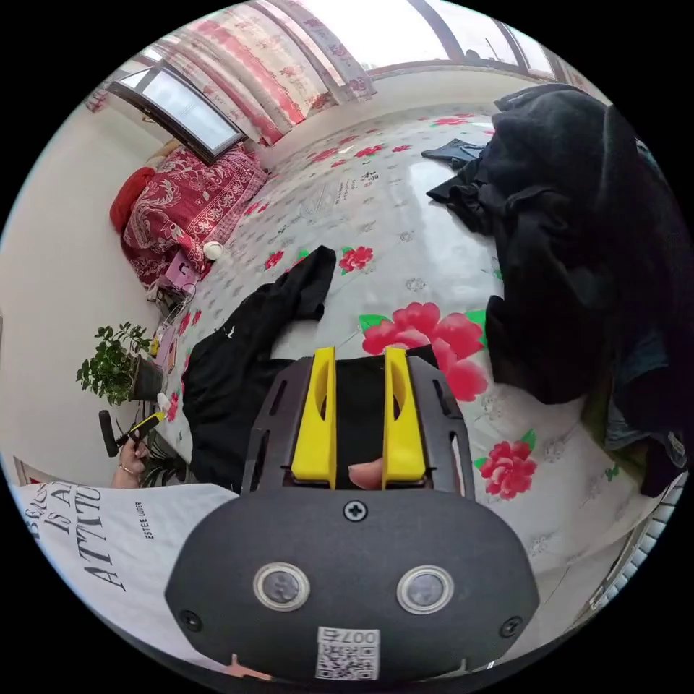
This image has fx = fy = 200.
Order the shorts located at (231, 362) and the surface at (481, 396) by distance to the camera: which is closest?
the surface at (481, 396)
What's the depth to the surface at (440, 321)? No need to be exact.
33 centimeters
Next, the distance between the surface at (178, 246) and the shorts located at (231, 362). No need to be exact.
97 centimeters
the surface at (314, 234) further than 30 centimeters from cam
yes
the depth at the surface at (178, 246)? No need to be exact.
83 centimeters
